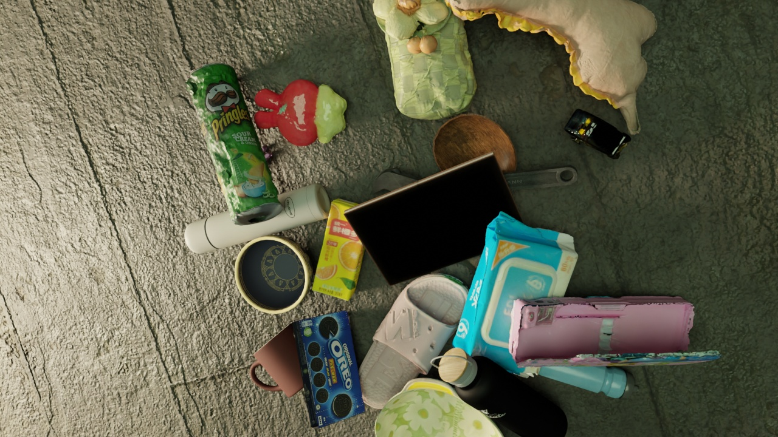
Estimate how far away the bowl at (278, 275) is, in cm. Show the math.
Edges: (273, 235), (273, 314)
Real span across the line of sight ~ 11.5 cm
Span in pixels = 314 - 235 = 79 px
Focal length ~ 560 px
Distance from the camera = focal length * real span / span in pixels = 560 * 11.5 / 79 = 81.5 cm
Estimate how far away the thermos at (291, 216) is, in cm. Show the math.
Edges: (184, 241), (329, 198)
Real span across the line of sight ~ 22.1 cm
Span in pixels = sqrt((329 - 184)**2 + (241 - 198)**2) = 151 px
Distance from the camera = focal length * real span / span in pixels = 560 * 22.1 / 151 = 82.0 cm
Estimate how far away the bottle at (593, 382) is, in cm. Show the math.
Edges: (540, 367), (631, 393)
Real span across the line of sight ~ 12.6 cm
Span in pixels = sqrt((631 - 540)**2 + (393 - 367)**2) = 95 px
Distance from the camera = focal length * real span / span in pixels = 560 * 12.6 / 95 = 74.3 cm
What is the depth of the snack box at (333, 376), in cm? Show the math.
Edges: (319, 315), (338, 421)
Real span across the line of sight ~ 15.4 cm
Span in pixels = sqrt((338 - 319)**2 + (421 - 315)**2) = 108 px
Distance from the camera = focal length * real span / span in pixels = 560 * 15.4 / 108 = 79.9 cm
